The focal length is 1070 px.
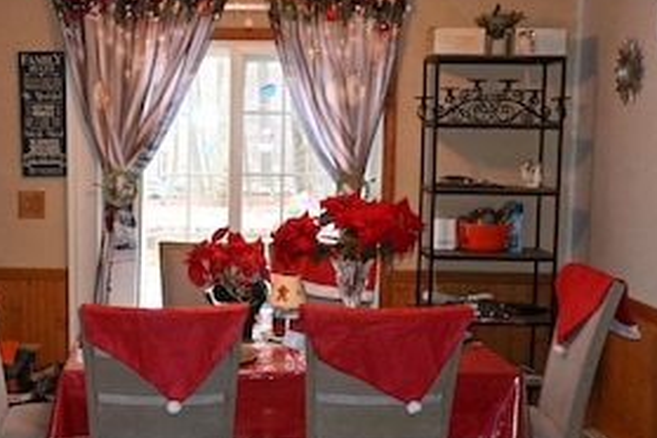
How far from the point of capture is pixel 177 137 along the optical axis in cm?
565

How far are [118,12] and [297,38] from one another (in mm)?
922

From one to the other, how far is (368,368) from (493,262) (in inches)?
103

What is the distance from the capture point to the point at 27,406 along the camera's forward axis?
412 centimetres

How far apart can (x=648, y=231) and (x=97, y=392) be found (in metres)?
2.74

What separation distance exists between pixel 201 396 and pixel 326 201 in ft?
3.16

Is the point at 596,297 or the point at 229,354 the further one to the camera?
the point at 596,297

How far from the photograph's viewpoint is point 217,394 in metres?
3.25

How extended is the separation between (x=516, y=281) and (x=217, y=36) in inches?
80.1

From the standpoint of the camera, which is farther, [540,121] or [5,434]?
[540,121]

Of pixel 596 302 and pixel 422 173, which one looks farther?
pixel 422 173

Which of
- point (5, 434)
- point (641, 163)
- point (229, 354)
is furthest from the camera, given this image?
point (641, 163)

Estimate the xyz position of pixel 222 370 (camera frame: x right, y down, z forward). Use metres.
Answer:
(-0.32, 0.46, 3.23)

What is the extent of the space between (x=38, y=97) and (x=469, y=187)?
224 cm

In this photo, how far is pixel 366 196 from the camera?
572 centimetres

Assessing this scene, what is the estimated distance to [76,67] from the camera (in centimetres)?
538

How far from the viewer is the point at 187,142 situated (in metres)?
5.66

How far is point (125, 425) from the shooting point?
3.23 meters

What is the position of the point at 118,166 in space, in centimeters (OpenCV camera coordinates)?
(-108, -27, 546)

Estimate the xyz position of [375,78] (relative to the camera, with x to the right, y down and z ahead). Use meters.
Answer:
(0.23, -0.72, 5.56)

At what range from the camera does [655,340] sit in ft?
15.6

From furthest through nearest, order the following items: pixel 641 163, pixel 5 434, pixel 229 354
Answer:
1. pixel 641 163
2. pixel 5 434
3. pixel 229 354

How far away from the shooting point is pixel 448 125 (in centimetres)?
536
